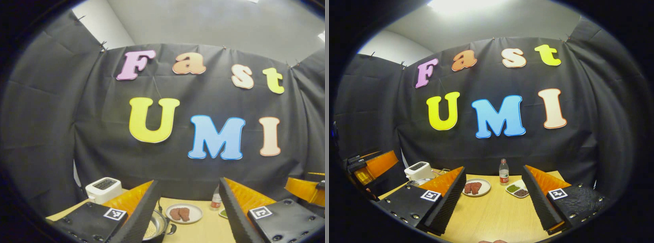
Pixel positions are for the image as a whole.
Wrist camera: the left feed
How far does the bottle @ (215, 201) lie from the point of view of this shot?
0.624 m.
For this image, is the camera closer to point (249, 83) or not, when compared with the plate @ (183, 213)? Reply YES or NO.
NO.
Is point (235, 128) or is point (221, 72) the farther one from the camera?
Point (221, 72).
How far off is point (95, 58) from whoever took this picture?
1.299 m.
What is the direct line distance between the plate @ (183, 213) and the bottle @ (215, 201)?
0.230 m.
